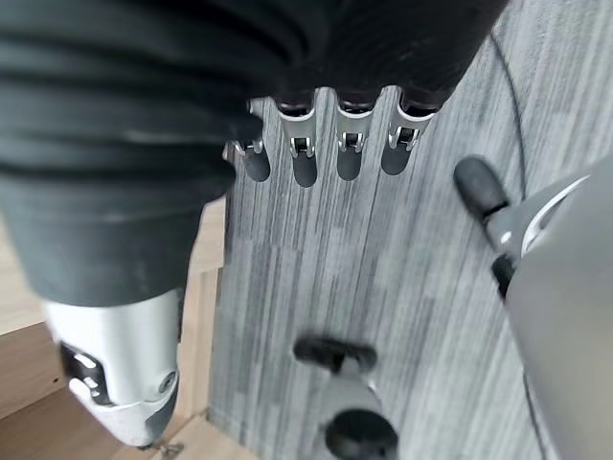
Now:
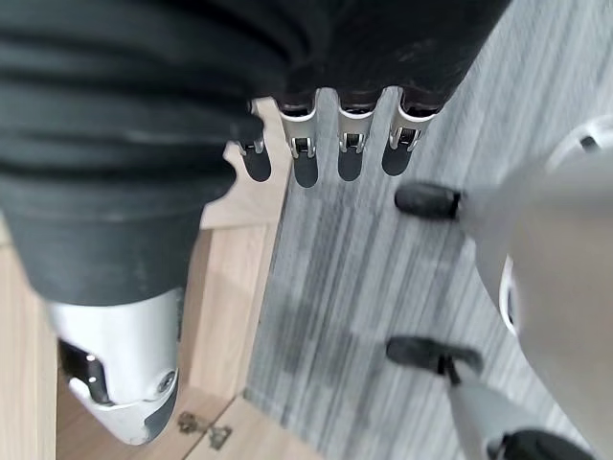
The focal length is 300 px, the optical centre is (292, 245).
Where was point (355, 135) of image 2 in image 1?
on the gripper
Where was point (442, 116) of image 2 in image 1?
hidden
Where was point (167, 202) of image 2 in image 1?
on the gripper
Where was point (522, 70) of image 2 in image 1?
hidden
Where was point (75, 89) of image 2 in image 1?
on the gripper
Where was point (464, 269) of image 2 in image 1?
[375, 300]
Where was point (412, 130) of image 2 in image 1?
on the gripper
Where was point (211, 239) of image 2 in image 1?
hidden
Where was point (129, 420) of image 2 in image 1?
on the gripper
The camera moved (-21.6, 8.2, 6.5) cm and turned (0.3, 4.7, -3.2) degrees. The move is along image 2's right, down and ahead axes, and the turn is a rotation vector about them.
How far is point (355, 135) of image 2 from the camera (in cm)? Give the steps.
Same point in image 1: it moves with the camera, so can't triangulate
Depth by eye ≈ 16.0 cm
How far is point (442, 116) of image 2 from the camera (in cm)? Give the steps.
Same point in image 1: hidden, so can't triangulate
Depth by eye ≈ 54.7 cm
